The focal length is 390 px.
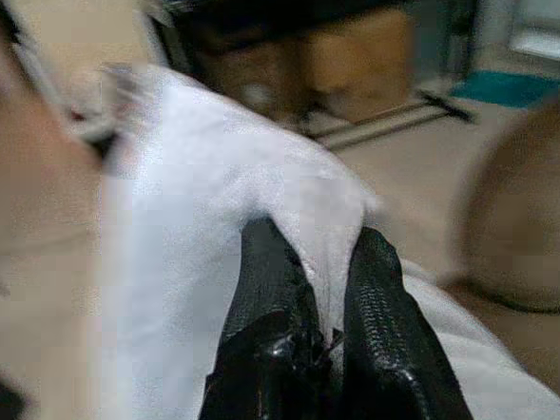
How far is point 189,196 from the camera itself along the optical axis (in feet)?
0.378

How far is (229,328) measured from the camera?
0.204ft

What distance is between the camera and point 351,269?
0.070 meters

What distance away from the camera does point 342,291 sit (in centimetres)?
6.8

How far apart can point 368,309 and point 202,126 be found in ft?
0.276

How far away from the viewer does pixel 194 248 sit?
11.3 centimetres

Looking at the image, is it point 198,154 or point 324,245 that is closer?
point 324,245

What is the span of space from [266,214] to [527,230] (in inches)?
20.74

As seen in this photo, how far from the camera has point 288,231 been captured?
7.6cm

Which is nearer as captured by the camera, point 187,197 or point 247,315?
point 247,315

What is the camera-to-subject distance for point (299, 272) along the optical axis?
0.068m

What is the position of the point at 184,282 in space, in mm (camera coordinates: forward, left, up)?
(114, 28, -21)

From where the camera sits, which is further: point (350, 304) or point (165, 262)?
point (165, 262)

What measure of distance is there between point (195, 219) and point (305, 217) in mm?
46

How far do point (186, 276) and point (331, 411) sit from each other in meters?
0.064

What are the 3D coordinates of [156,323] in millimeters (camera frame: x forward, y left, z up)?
(119, 38, -35)

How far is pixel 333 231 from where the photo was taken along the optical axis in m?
0.076

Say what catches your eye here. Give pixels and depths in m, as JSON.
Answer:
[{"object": "pillow", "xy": [219, 192], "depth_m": 0.108}]
